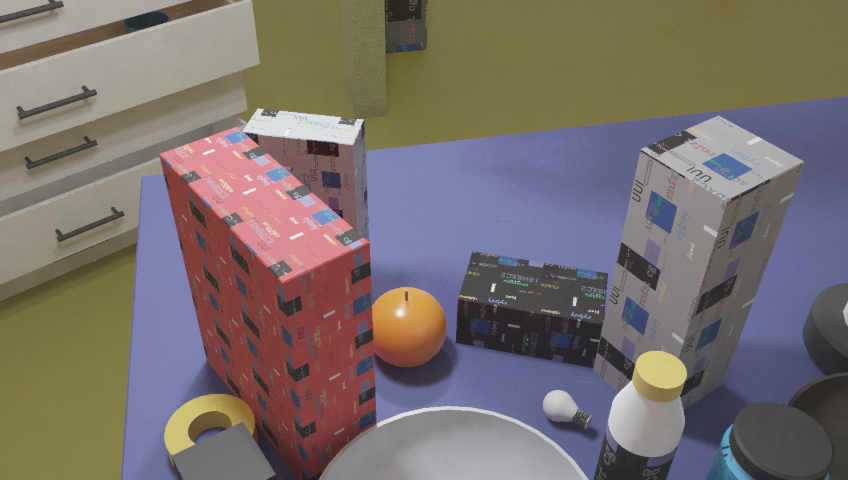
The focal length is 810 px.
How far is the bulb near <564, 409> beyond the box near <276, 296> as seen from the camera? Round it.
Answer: 15 centimetres
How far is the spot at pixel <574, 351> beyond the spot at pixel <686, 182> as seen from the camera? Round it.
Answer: 16 centimetres
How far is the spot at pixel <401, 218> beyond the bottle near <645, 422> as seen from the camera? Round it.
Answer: 33 centimetres
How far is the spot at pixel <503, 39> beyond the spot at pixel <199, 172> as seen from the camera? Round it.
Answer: 234 centimetres
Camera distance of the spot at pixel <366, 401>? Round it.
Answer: 56 centimetres
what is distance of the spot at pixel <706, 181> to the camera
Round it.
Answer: 50 centimetres
